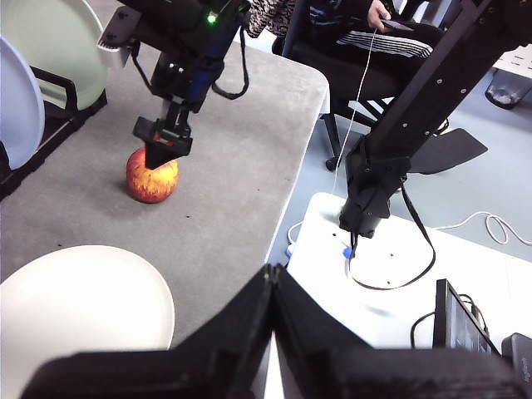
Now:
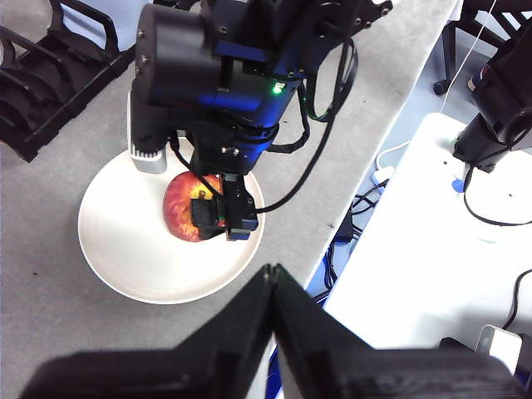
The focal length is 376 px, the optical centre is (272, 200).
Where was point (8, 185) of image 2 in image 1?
out of view
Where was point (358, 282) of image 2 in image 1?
[275, 361]
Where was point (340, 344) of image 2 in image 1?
on the gripper
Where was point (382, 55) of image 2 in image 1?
[269, 148]
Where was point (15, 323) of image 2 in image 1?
out of view
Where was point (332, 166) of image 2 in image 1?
[237, 252]
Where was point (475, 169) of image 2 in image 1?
[358, 236]
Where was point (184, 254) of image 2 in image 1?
hidden
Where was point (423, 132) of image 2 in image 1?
[312, 210]
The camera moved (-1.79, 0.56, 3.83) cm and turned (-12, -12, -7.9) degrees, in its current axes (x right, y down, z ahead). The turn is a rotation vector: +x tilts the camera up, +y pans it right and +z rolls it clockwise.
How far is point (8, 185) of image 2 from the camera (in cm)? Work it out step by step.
Same point in image 1: out of view, so can't triangulate
Depth ≈ 44.1 cm
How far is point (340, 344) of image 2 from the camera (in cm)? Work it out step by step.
Same point in image 1: it moves with the camera, so can't triangulate
Depth ≈ 8.0 cm
